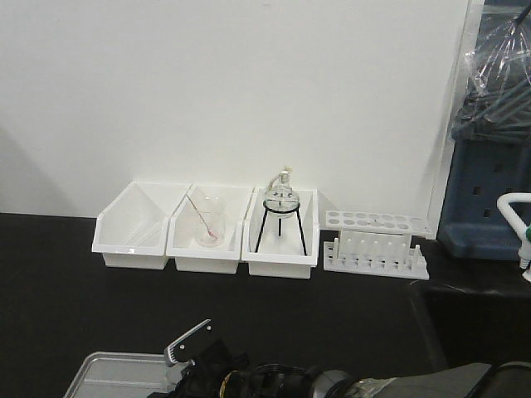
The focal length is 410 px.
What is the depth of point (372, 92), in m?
0.895
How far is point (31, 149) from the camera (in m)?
1.039
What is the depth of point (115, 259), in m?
0.892
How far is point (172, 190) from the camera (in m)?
1.028
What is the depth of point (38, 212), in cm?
111.3
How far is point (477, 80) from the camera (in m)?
0.789
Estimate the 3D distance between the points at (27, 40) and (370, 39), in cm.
75.9
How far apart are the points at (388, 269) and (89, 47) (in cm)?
83.1
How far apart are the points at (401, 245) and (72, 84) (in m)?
0.845
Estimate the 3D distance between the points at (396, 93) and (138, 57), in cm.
57.9
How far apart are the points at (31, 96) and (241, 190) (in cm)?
54.9
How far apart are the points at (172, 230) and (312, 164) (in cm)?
36.0
